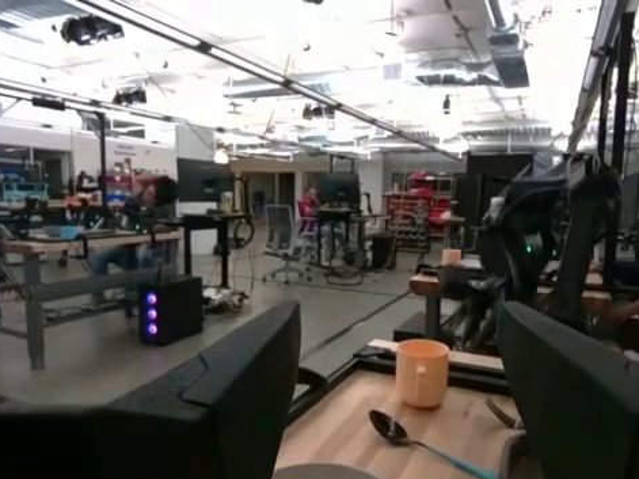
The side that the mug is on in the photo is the right.
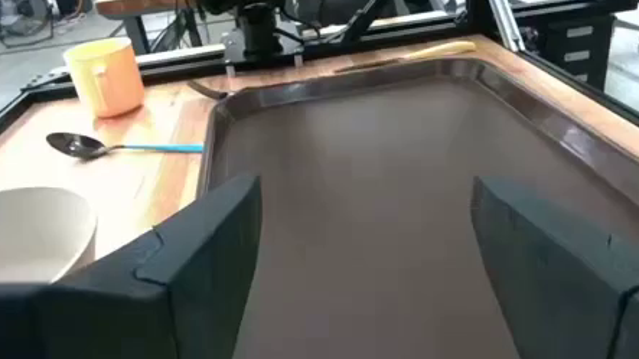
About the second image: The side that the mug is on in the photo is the left.
